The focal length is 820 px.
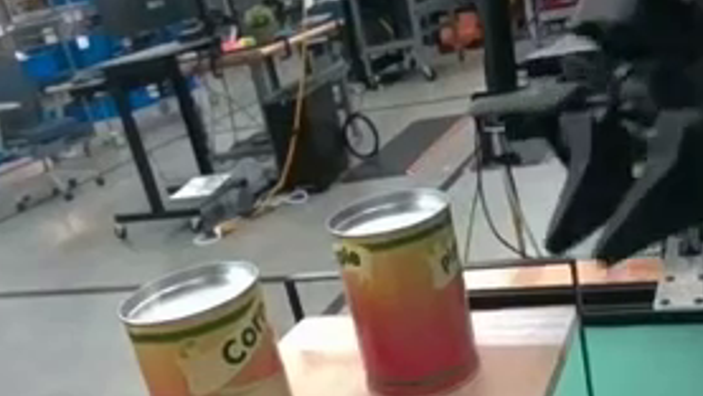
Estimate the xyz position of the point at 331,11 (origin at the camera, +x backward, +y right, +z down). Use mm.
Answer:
(-5659, -121, -1219)

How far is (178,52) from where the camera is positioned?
175.45 inches

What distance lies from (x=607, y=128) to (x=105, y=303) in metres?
3.507

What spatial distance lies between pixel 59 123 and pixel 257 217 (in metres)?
1.943

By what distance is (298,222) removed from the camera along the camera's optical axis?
4.223 meters

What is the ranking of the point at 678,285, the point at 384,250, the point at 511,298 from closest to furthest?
the point at 384,250
the point at 678,285
the point at 511,298

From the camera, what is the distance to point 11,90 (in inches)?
219.83

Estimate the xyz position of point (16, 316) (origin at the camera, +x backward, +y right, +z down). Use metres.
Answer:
(-3.793, -1.511, 0.542)

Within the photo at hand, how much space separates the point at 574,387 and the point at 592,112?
31.5 centimetres

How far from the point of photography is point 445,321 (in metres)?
0.443

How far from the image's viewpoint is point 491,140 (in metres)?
1.272

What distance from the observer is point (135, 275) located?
13.051ft

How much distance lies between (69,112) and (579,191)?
5720 millimetres

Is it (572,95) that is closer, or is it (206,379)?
(206,379)

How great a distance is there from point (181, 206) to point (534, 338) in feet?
14.042

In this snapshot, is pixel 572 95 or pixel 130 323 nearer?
pixel 130 323

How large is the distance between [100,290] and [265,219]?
3.074 feet

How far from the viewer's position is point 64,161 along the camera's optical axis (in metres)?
5.927

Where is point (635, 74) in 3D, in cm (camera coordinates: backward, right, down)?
(-42.2, 14.6, -6.3)

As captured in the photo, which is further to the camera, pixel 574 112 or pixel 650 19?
pixel 574 112

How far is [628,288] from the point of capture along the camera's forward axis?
810 mm

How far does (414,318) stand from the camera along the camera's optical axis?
438 mm

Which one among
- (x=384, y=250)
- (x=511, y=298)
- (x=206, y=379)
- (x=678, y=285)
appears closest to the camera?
(x=206, y=379)
